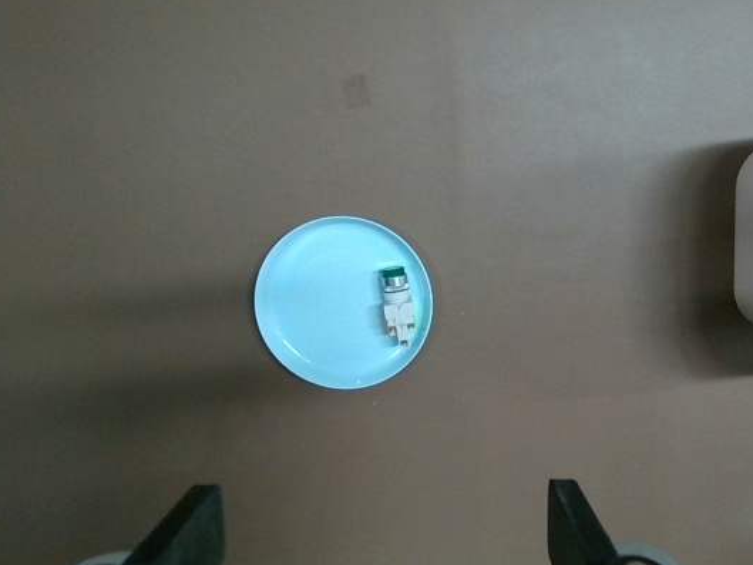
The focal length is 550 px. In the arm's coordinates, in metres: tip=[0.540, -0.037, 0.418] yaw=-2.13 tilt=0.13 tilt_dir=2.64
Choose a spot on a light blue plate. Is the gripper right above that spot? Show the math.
Light blue plate: at (319, 298)
Where the gripper would land: (409, 260)
Error right in the picture ≈ -0.097 m
Error up in the picture ≈ -0.039 m
Picture right, in the arm's axes = (cos(yaw), sin(yaw)) = (cos(-2.13), sin(-2.13)) = (-0.531, -0.848)
Picture up, in the arm's axes = (-sin(yaw), cos(yaw)) = (0.848, -0.531)
Move = error right * picture right + error up * picture up = -0.097 * (-0.531, -0.848) + (-0.039) * (0.848, -0.531) = (0.018, 0.103) m
New position = tip + move = (0.540, -0.037) + (0.018, 0.103) = (0.558, 0.066) m
Length of the move = sqrt(0.018^2 + 0.103^2) = 0.105 m
Lined up (within 0.02 m)? 0.105 >= 0.02, so no
